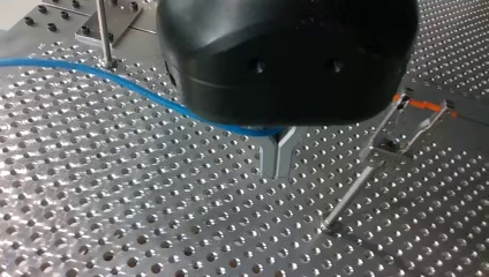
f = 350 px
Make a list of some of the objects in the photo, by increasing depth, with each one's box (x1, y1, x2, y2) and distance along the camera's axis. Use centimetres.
- metal forked rod: [401, 100, 453, 154], 21.9 cm
- metal post: [322, 166, 375, 230], 28.6 cm
- metal plate: [0, 25, 489, 277], 32.5 cm
- metal post: [97, 0, 113, 68], 41.7 cm
- metal plate: [0, 7, 88, 57], 42.3 cm
- metal plate: [75, 3, 142, 47], 47.8 cm
- metal plate: [409, 0, 489, 104], 58.8 cm

